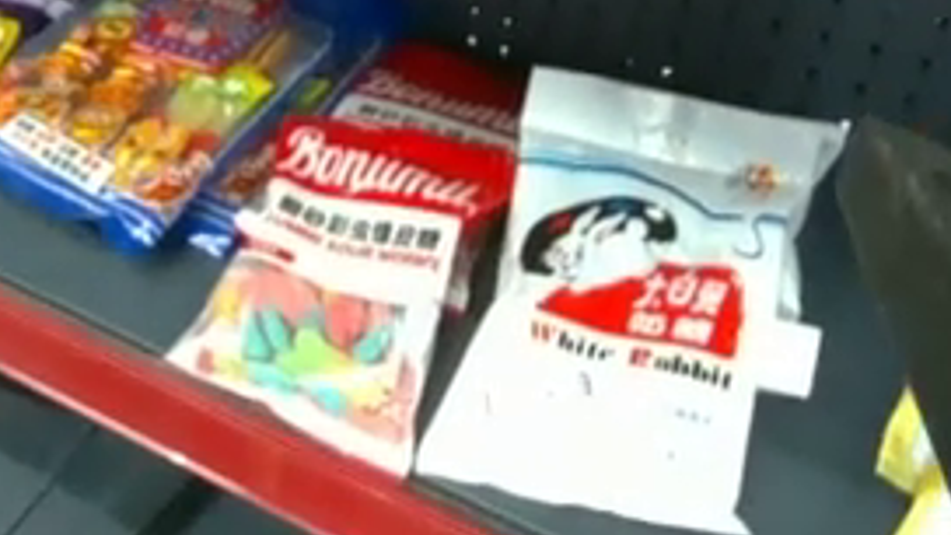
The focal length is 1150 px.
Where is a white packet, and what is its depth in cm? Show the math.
Position in the image: (596, 414)
Edges: (501, 269), (777, 334)
Size in pixels = √((777 - 501)² + (334 - 269)²) = 284 px
Real size ≈ 12.6 cm
Distance from the camera = focal length · real size / size in pixels = 1150 · 12.6 / 284 = 51.0 cm
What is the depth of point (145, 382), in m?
0.559
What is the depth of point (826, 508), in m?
0.498
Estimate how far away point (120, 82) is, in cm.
65.9
